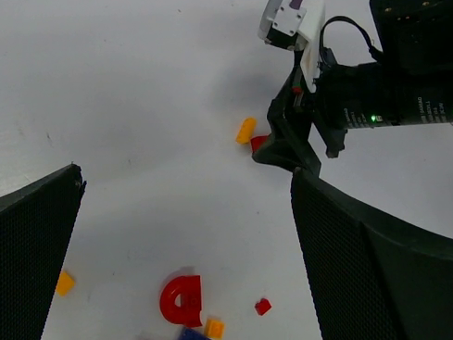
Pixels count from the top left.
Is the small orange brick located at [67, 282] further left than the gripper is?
yes
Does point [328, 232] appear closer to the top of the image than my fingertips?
no
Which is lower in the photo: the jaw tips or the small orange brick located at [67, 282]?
the small orange brick located at [67, 282]
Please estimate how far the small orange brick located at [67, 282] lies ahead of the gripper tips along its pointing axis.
~2.1 centimeters
